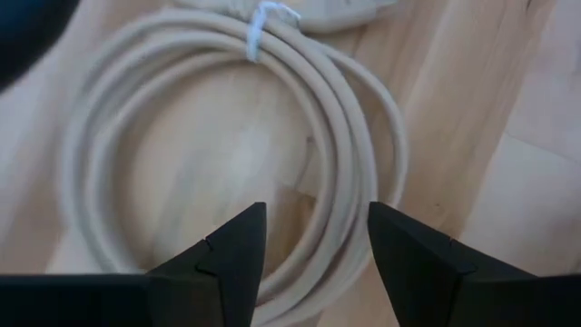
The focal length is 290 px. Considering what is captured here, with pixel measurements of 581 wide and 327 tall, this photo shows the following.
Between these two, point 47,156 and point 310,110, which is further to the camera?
point 47,156

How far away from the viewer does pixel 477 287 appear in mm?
53

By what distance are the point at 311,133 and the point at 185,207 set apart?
2.80 inches

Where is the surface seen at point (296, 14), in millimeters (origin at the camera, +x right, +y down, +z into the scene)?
(2, -71, 137)

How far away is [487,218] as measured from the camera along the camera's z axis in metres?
0.132

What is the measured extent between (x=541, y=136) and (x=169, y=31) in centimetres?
17.7

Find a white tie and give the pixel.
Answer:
[259,21]

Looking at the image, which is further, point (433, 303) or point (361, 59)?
point (361, 59)

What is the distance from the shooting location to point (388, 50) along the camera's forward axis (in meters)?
0.138

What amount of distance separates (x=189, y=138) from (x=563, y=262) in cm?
18.0

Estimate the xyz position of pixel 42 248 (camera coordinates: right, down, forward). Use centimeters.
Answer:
(-12.8, 4.2, 14.8)

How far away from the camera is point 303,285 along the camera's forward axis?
0.415 ft

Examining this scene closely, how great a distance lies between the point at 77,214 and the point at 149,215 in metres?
0.031

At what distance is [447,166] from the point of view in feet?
0.440

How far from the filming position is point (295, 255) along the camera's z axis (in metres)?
0.130

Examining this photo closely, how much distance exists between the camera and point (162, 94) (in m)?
0.146

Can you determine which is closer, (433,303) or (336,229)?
(433,303)

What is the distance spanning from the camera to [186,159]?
144 mm
